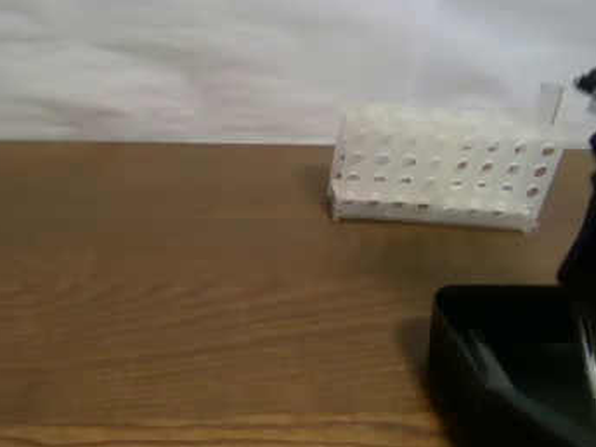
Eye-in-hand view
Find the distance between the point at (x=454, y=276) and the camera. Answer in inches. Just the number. 18.3
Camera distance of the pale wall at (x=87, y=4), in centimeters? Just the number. 53.5
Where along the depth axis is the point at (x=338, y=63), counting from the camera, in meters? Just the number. 0.617
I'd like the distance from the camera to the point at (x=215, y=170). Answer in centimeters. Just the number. 57.3
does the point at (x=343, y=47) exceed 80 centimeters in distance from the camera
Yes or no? No
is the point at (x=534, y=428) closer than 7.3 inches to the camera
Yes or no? Yes
